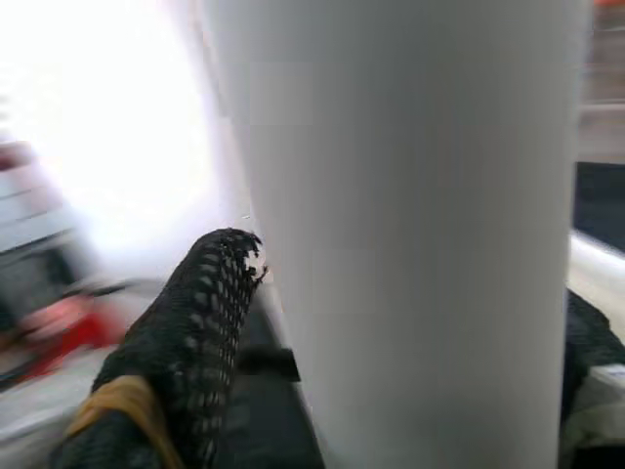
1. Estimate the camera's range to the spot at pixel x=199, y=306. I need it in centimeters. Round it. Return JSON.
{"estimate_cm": 7}
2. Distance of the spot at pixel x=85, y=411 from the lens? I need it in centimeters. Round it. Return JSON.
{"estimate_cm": 6}
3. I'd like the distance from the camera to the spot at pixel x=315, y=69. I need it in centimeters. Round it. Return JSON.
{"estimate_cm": 4}
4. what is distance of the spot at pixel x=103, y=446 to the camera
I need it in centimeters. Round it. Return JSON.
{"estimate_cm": 6}
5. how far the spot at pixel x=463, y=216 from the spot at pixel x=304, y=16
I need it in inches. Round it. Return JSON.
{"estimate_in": 1}
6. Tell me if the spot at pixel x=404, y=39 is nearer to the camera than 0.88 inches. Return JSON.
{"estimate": false}
